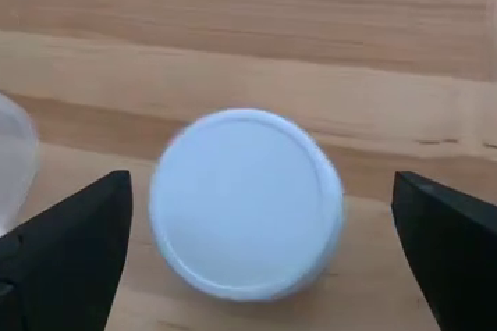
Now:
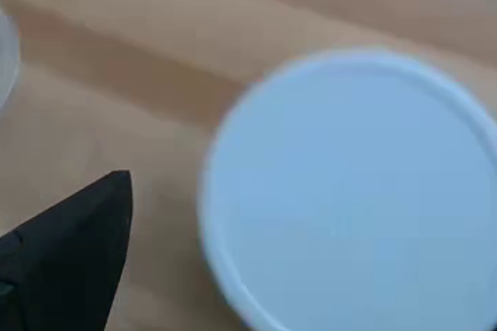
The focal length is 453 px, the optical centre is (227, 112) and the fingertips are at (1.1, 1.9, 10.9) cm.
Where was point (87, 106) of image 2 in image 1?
[94, 164]
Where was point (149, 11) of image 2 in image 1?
[126, 83]
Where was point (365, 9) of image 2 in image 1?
[290, 45]
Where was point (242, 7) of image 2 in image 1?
[196, 65]
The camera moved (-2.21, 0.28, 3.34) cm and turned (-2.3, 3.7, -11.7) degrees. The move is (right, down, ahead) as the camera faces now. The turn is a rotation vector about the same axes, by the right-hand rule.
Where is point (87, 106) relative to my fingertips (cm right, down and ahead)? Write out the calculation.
Same point in image 1: (94, 164)
Lens distortion: small
Corrected for the turn = (94, 164) rotated by (2.3, -3.7, 11.7) degrees = (56, 115)
Shift in x = 56 − 87 = -31 px
Pixels from centre = 56 − 227 = -171 px
Depth = (focal length × move right − pixels from centre × move ahead) ÷ shift = (453 × (-2.21) − (-171) × 3.34) ÷ (-31) = (-1001.13 − (-571.14)) ÷ (-31) = -429.99 ÷ (-31) = 13.9 cm
Right of the camera = (x − centre x) × depth ÷ focal length = (87 − 227) × 13.9 ÷ 453 = -4.3 cm
Down from the camera = (y − centre y) × depth ÷ focal length = (106 − 112) × 13.9 ÷ 453 = -0.2 cm
From the fingertips = (right, down, depth) − fingertips = (-4.3, -0.2, 13.9) − (1.1, 1.9, 10.9) = (-5.4, -2.1, 3.0) cm
Would the fingertips close on that exact spot? no
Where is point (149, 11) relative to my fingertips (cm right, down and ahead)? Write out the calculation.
Same point in image 1: (126, 83)
Lens distortion: small
Corrected for the turn = (126, 83) rotated by (2.3, -3.7, 11.7) degrees = (105, 41)
Shift in x = 105 − 149 = -44 px
Pixels from centre = 105 − 227 = -122 px
Depth = (focal length × move right − pixels from centre × move ahead) ÷ shift = (453 × (-2.21) − (-122) × 3.34) ÷ (-44) = (-1001.13 − (-407.48)) ÷ (-44) = -593.65 ÷ (-44) = 13.5 cm
Right of the camera = (x − centre x) × depth ÷ focal length = (149 − 227) × 13.5 ÷ 453 = -2.3 cm
Down from the camera = (y − centre y) × depth ÷ focal length = (11 − 112) × 13.5 ÷ 453 = -3.0 cm
From the fingertips = (right, down, depth) − fingertips = (-2.3, -3.0, 13.5) − (1.1, 1.9, 10.9) = (-3.4, -4.9, 2.6) cm
Would the fingertips close on that exact spot? no
